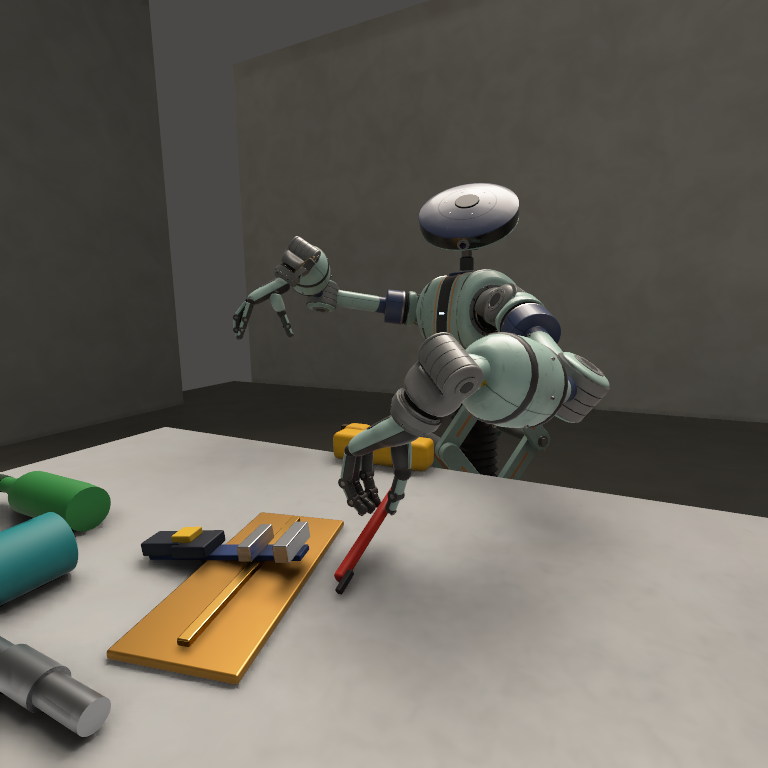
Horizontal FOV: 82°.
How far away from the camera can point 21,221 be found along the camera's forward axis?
3.996 metres

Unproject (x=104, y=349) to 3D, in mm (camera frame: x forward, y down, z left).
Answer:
(4742, -370, 2996)

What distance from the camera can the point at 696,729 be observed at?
34.6cm

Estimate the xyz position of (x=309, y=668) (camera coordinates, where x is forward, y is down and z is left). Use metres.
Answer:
(0.408, 0.263, 0.069)

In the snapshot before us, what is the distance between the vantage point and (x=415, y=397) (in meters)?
0.505

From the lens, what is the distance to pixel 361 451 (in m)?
0.559

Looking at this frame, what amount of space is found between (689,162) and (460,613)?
5.543m

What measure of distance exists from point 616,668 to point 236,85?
26.822 ft

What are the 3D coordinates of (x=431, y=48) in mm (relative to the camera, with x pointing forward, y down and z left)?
(5340, -4049, -573)

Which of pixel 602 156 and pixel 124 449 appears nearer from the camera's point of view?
pixel 124 449

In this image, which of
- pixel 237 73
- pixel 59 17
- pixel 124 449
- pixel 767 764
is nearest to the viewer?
pixel 767 764

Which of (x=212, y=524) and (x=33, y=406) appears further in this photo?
(x=33, y=406)

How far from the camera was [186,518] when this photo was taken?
0.707 metres

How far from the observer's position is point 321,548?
59.5cm

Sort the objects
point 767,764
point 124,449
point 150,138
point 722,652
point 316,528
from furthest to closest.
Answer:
point 150,138
point 124,449
point 316,528
point 722,652
point 767,764

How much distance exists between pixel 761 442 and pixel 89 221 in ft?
21.984

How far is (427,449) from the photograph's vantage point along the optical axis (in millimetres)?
889

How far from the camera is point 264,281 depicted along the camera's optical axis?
22.817ft

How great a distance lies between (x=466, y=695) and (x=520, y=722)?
46mm

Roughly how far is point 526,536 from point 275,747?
1.390 ft

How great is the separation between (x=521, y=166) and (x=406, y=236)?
158.7 cm

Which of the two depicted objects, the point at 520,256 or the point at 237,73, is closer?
the point at 520,256

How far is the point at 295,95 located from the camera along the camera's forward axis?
6.223 meters
